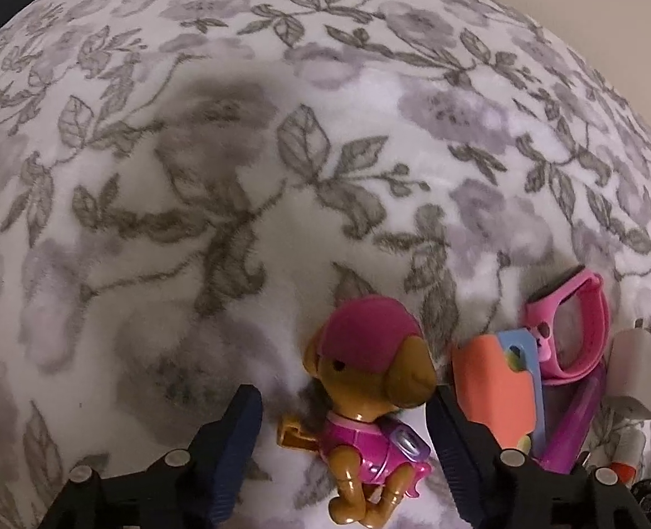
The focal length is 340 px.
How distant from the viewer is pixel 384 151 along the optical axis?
164mm

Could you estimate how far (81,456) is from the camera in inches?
3.94

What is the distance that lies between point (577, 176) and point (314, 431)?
8.82 inches

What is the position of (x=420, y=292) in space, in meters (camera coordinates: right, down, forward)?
(0.040, 0.011, 0.142)

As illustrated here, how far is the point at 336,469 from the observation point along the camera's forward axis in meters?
0.09

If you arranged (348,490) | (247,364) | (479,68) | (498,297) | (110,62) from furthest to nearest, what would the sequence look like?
(479,68) > (110,62) > (498,297) > (247,364) > (348,490)

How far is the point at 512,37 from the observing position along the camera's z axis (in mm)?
240

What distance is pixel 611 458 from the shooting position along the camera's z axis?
124 mm

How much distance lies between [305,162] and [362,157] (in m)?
0.03

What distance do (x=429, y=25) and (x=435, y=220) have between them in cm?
18.9

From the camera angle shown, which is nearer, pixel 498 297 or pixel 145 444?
pixel 145 444

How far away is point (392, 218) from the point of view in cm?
15.2

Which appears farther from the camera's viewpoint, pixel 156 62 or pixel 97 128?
pixel 156 62

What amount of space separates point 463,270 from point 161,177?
0.15 m

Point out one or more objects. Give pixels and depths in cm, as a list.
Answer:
- pink outfit (359,444): 9.6 cm
- floral blanket (231,173): 15.0 cm

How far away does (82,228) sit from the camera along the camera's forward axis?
0.436 feet

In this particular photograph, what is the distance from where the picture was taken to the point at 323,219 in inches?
5.79

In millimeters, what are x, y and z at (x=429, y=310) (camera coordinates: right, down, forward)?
(44, 19, 139)
